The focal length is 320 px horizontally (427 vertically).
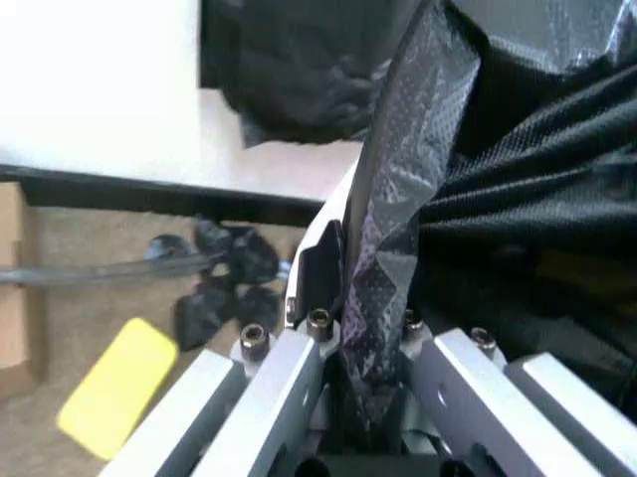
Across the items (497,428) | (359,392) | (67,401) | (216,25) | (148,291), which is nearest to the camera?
(497,428)

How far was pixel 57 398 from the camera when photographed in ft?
1.170

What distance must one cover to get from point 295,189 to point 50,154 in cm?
33.9

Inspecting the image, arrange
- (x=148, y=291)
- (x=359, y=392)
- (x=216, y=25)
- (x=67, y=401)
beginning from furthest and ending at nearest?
(x=148, y=291) → (x=67, y=401) → (x=216, y=25) → (x=359, y=392)

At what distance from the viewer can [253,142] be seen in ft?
1.137

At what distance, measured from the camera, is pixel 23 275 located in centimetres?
34.9

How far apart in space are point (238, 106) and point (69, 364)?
30.4 cm

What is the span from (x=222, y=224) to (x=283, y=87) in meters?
0.268

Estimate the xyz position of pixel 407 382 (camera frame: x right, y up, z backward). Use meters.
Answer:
(0.025, -0.030, -0.090)

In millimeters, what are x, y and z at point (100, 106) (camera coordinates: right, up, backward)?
(-261, 121, -380)

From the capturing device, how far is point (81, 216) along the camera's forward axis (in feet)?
1.512

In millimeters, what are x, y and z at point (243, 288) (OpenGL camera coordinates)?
(-116, -56, -503)

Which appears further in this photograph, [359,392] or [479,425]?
[359,392]

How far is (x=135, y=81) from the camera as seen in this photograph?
0.371 meters

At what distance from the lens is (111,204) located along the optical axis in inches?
18.63

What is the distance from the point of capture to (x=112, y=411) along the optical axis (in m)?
0.347

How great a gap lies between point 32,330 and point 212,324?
7.80 inches

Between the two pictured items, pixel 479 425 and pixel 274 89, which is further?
pixel 274 89

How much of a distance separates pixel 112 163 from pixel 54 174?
7.7 centimetres

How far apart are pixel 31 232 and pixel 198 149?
229mm

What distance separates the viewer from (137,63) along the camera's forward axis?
0.358 meters

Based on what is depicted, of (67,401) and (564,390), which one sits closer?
(564,390)

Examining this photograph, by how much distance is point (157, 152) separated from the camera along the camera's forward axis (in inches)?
17.30
